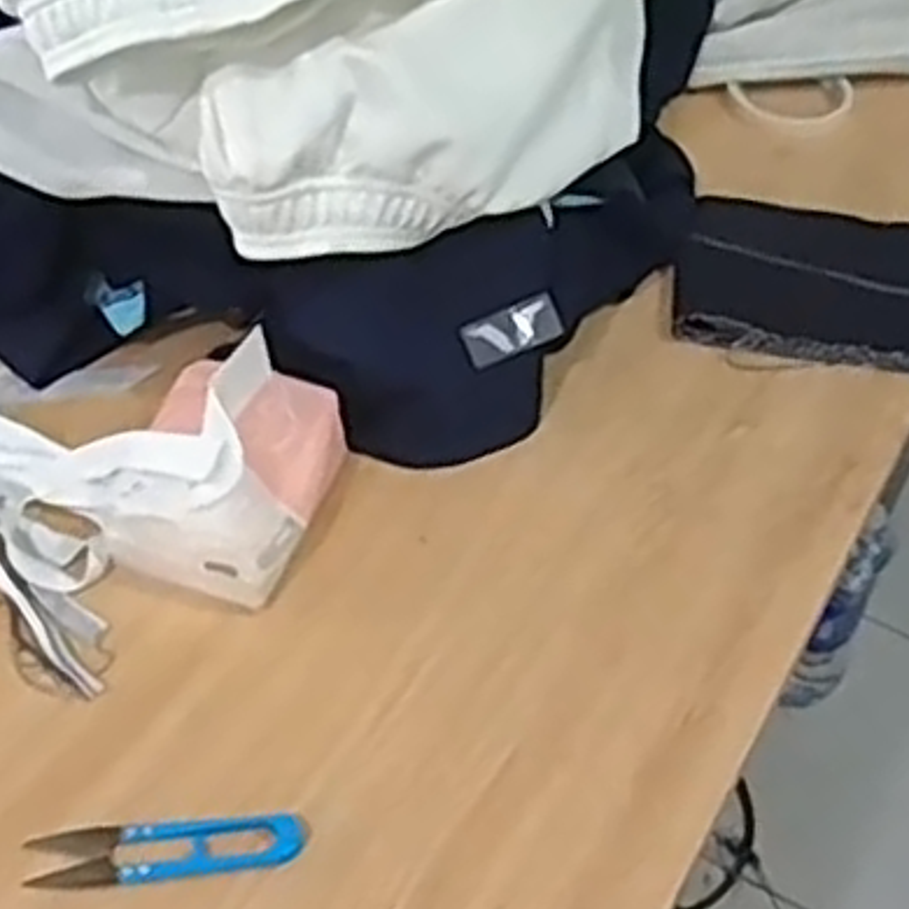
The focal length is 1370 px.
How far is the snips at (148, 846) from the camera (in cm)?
61.8
